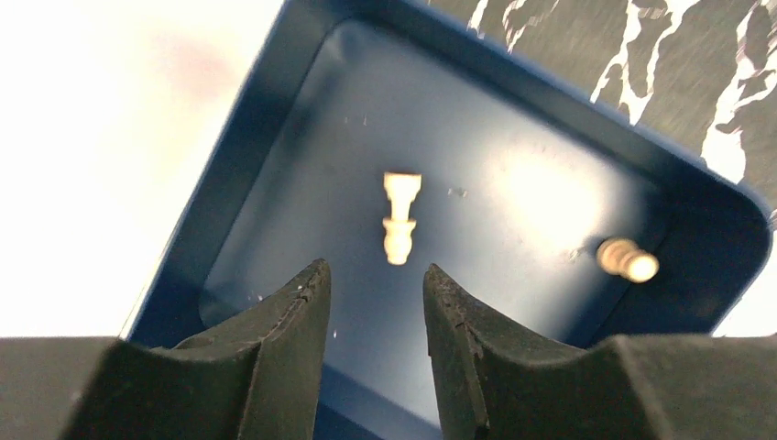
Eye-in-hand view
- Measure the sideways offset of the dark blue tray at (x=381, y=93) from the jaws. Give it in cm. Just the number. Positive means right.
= 0.2
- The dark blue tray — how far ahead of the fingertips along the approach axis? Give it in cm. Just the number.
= 8.4
